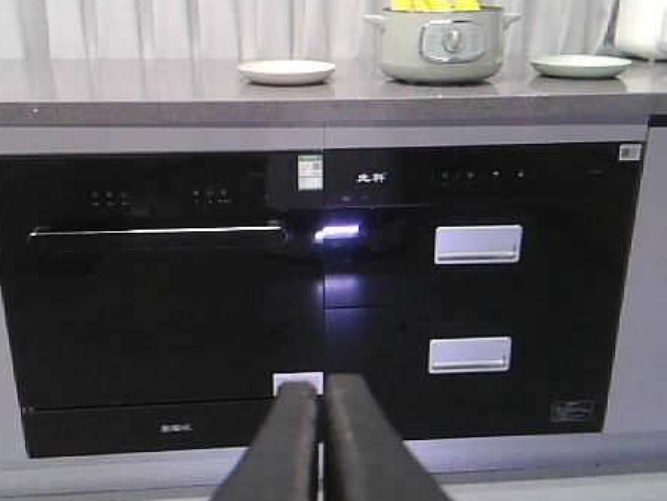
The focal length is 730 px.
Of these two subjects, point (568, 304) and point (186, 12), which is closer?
point (568, 304)

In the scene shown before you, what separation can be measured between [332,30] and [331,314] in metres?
0.80

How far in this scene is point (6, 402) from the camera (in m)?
1.41

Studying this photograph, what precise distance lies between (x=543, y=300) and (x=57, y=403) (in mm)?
963

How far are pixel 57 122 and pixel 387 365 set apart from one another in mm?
762

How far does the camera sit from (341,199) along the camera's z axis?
132.8cm

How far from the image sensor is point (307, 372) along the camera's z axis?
1.47 metres

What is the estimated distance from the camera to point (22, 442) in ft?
4.74

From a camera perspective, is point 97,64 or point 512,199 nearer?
point 512,199

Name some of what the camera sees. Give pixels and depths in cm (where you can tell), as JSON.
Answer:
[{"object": "green plate", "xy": [580, 64], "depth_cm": 156.2}, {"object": "counter", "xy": [85, 85]}, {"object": "white plate", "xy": [286, 71]}, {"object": "grey pot", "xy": [439, 51], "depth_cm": 133.6}]

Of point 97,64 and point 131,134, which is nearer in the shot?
point 131,134

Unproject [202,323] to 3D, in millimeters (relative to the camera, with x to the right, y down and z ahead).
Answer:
(-248, 139, 1389)

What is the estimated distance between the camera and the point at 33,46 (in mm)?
1806

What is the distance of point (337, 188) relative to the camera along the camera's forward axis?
132.0 cm

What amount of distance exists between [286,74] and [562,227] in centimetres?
58.9

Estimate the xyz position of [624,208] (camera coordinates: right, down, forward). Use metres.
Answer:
(0.542, -0.079, 1.387)

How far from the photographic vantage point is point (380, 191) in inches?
52.36

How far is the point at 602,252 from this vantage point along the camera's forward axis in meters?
1.42
